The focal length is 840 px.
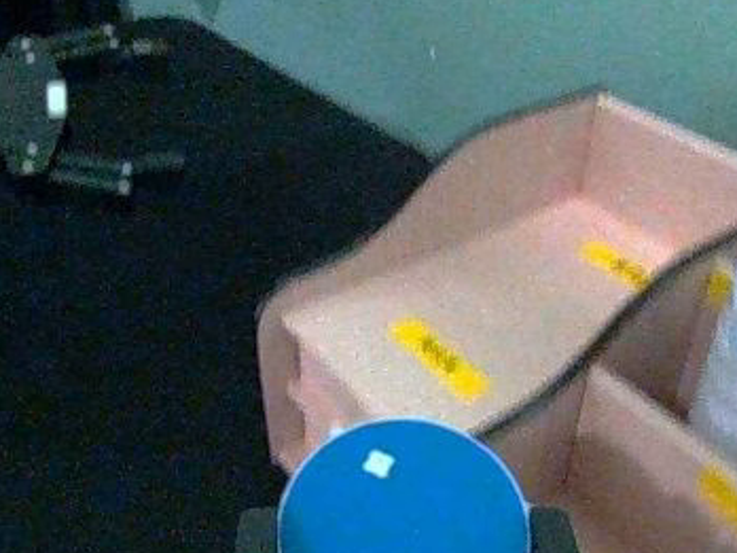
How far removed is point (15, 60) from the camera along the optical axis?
1.315 ft

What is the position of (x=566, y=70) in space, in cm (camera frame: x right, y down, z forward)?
(11.9, -12.4, 50.1)

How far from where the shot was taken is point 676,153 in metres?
0.359

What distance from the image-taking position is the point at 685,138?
355mm

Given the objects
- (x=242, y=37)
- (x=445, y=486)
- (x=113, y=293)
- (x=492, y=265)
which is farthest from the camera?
(x=242, y=37)

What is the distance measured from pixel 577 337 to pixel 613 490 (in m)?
0.063

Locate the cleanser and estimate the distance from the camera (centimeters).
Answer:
[403,537], 15.1 centimeters

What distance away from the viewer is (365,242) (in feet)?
1.148

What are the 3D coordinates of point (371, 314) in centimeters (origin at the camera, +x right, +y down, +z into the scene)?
(0.1, 1.6, 34.1)

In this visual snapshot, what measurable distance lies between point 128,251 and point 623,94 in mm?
316

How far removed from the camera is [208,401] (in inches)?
16.50

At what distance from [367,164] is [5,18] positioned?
55.5cm

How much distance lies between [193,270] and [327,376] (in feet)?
0.682

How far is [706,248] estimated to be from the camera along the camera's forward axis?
0.964 feet

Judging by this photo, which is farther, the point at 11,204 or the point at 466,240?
the point at 11,204

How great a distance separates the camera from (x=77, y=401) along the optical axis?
0.420 meters

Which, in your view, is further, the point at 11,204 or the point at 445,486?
the point at 11,204

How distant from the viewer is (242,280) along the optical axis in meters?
0.504
